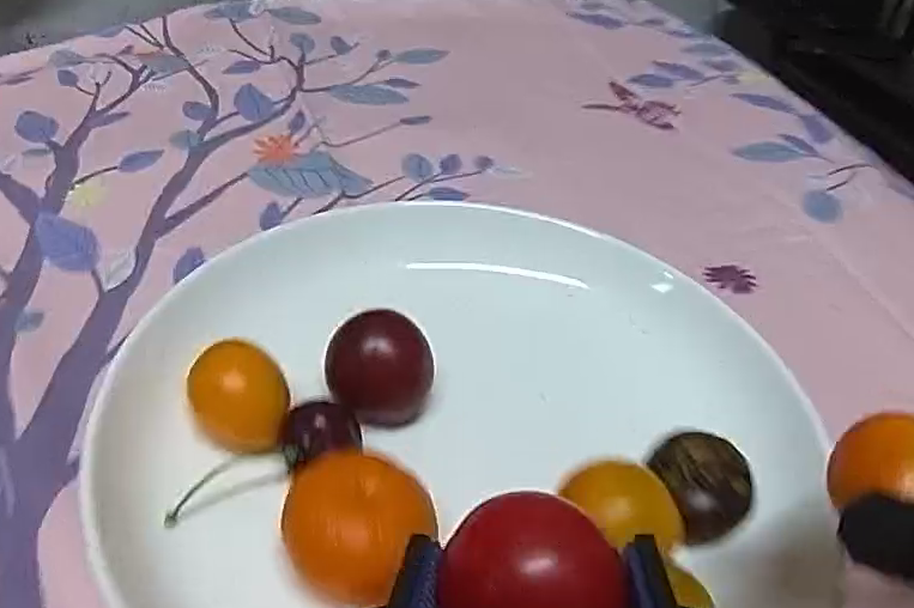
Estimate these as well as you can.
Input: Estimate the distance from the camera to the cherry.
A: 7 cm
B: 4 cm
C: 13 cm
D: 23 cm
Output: D
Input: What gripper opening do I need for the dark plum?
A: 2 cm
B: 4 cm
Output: B
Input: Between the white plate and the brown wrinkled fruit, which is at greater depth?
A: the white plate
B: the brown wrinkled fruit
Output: A
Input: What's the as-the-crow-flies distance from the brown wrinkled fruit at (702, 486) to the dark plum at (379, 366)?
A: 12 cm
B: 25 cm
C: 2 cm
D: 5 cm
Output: A
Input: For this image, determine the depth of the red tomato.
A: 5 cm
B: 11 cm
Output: B
